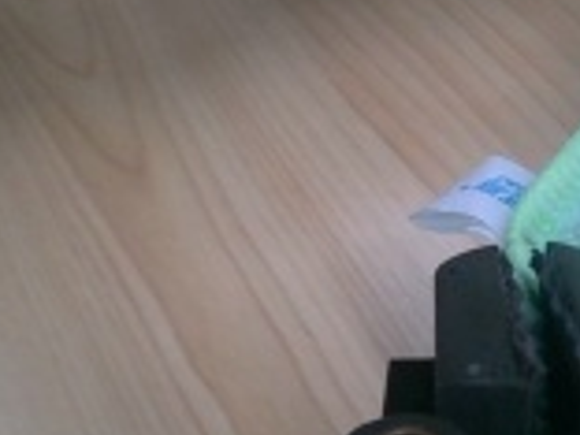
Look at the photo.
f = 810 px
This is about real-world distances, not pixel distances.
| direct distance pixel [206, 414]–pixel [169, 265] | 1.5 inches |
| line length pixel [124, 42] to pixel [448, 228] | 4.4 inches |
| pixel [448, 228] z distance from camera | 7.1 inches |
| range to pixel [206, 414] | 6.7 inches |
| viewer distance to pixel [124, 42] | 9.5 inches |
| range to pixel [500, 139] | 7.7 inches |
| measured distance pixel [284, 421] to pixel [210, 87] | 3.8 inches |
